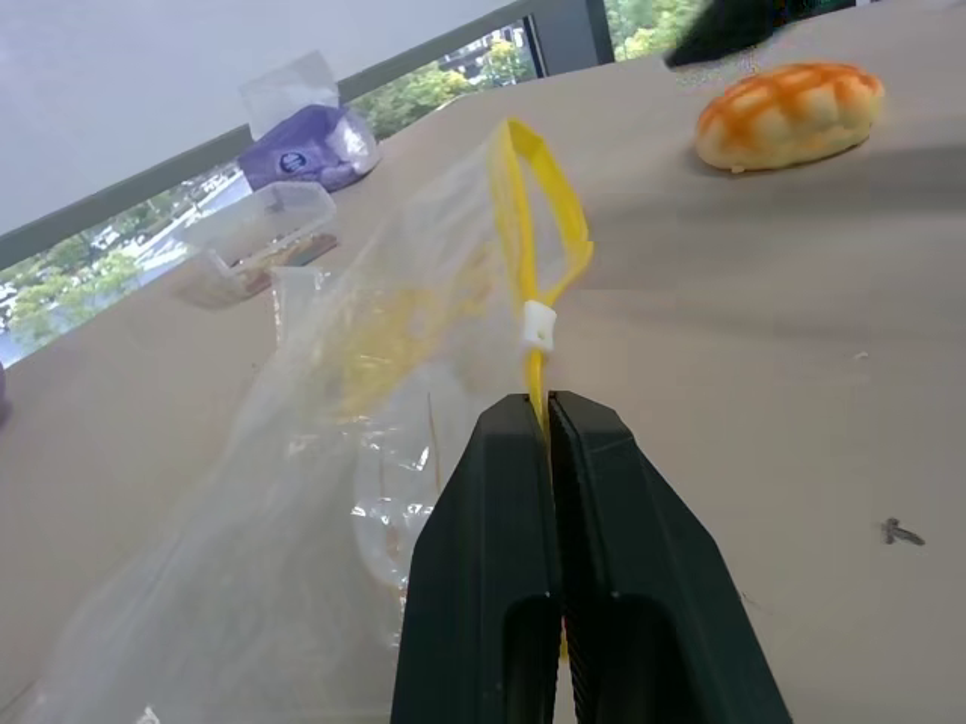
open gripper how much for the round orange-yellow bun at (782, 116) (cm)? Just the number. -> 4.8
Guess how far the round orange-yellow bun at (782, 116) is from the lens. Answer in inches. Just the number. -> 11.2
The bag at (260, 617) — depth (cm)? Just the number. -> 16.7
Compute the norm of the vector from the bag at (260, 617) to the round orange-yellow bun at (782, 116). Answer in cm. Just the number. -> 30.6
